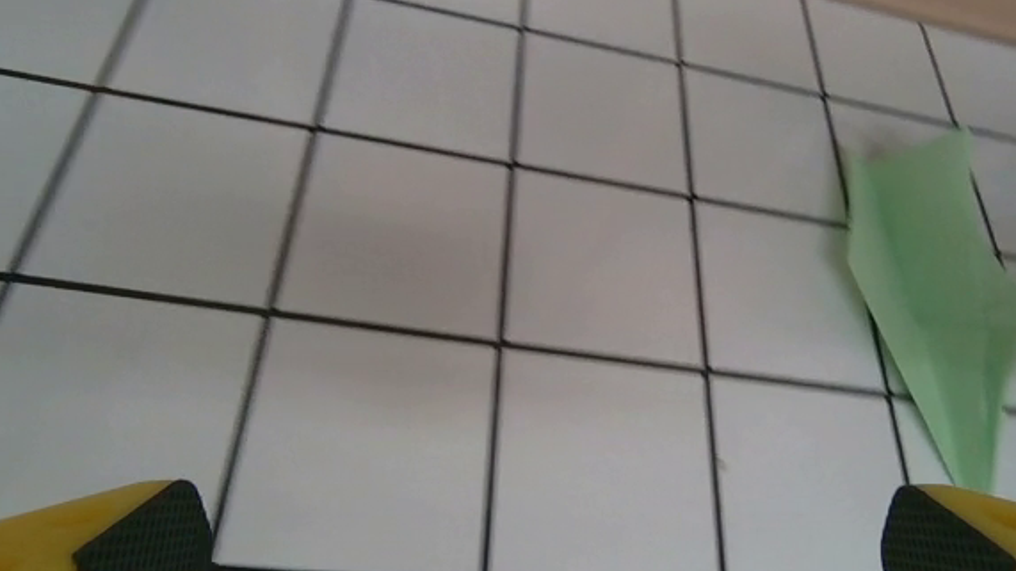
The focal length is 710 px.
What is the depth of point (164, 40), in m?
0.349
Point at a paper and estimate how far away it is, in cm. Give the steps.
Location: (943, 301)
Edge pixels: (893, 155), (996, 453)
Apparent size = √((996 − 893)² + (453 − 155)²) = 315 px
Actual size ≈ 17.5 cm
Depth = focal length × actual size ÷ apparent size = 710 × 17.5 ÷ 315 = 39.4 cm
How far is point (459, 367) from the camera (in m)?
0.305
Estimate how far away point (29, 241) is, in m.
0.286
